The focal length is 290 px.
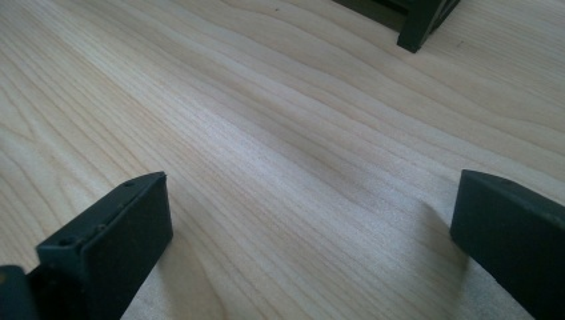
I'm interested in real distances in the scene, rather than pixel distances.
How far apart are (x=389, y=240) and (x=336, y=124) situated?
4.7cm

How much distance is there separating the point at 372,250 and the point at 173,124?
8.7 cm

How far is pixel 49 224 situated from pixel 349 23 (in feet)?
0.49

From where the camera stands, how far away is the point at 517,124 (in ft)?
0.37

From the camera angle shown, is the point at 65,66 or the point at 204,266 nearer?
the point at 204,266

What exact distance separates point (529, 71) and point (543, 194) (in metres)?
0.06

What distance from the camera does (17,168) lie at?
10.7 cm

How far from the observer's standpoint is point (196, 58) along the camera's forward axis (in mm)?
132

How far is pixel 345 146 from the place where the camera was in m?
0.11

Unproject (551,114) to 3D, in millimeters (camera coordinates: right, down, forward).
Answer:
(109, -19, 116)

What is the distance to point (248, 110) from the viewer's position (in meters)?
0.12

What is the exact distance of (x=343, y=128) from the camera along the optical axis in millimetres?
114

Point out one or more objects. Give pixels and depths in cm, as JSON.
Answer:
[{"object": "rack leg", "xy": [420, 26], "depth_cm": 12.2}]

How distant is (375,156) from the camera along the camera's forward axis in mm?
108

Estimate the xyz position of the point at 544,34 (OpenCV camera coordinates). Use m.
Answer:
(0.125, -0.060, 0.137)

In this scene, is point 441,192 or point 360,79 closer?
point 441,192

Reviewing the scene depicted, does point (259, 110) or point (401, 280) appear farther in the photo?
point (259, 110)

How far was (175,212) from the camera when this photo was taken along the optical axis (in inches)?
3.90
